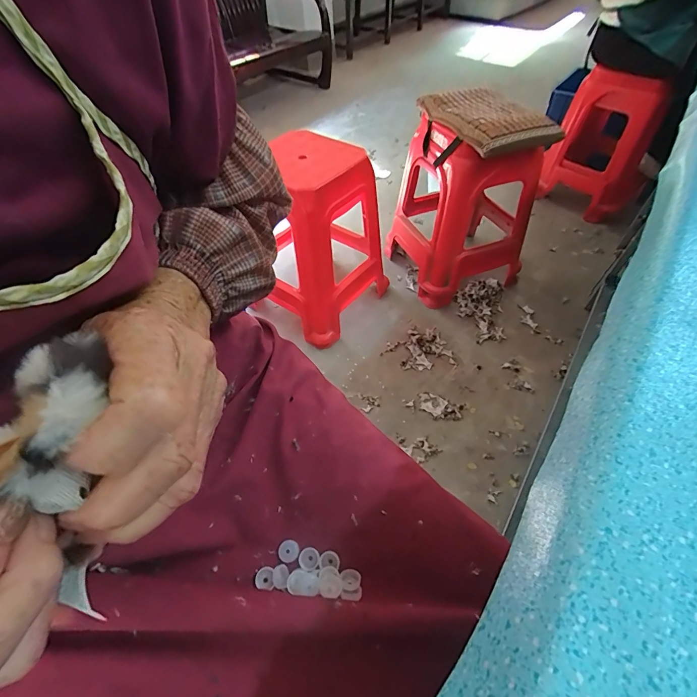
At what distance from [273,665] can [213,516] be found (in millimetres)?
110

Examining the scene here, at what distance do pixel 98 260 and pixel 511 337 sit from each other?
1249 millimetres

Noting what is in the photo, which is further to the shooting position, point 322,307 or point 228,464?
point 322,307

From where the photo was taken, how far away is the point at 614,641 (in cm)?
12.4

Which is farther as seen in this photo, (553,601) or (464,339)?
(464,339)

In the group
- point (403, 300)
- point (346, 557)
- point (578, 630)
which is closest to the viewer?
point (578, 630)

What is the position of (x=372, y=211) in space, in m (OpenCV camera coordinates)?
(0.073, -0.419, 1.118)

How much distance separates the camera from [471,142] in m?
0.95

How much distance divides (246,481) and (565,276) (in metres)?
1.42

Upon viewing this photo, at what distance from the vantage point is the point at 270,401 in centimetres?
32.9

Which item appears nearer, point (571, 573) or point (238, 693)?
point (571, 573)

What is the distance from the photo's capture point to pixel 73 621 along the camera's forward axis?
227 mm

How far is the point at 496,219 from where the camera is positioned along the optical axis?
1.40 m

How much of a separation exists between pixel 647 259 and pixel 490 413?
2.696 feet

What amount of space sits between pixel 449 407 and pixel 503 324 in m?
0.39

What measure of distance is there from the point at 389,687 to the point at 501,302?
1247mm

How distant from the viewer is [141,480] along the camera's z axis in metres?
0.13

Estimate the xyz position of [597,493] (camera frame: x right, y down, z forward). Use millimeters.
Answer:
(107, 62, 158)

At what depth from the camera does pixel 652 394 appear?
0.18 metres

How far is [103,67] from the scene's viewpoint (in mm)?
157

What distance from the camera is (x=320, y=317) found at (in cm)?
112.7

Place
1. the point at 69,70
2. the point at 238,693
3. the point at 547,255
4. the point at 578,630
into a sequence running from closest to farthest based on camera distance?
the point at 578,630, the point at 69,70, the point at 238,693, the point at 547,255

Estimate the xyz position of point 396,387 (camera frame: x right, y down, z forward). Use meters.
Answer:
(0.143, 0.116, 1.089)
